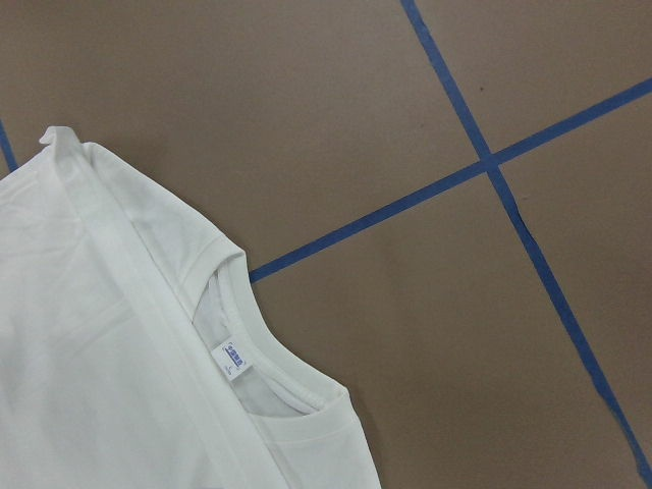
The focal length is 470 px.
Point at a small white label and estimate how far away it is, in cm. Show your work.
Pixel: (229, 357)
Endpoints: (220, 344), (240, 373)
Size in pixels = sqrt((240 - 220)^2 + (373 - 344)^2) = 35 px
Real size ≈ 2.9 cm
Distance = focal length * real size / size in pixels = 470 * 2.9 / 35 = 38.9 cm
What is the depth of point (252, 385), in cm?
39.2
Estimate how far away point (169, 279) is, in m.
0.409
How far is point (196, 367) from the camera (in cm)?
40.1
